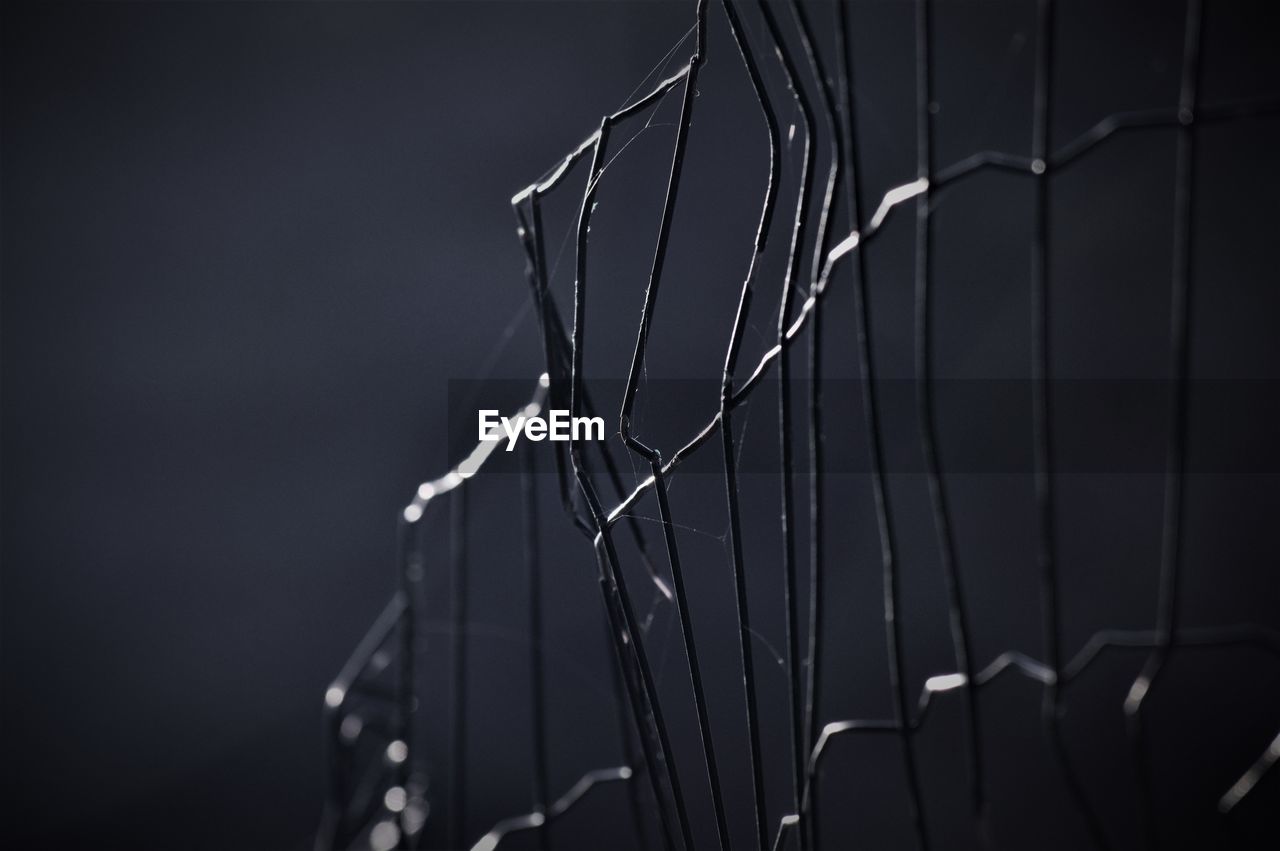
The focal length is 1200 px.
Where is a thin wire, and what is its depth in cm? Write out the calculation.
Location: (457, 664)
Endpoints: (457, 846), (460, 488)
Size in pixels = √((460 - 457)² + (846 - 488)²) = 358 px
Physical size ≈ 15.0 cm
Distance = focal length × physical size / size in pixels = 1200 × 15.0 / 358 = 50.3 cm
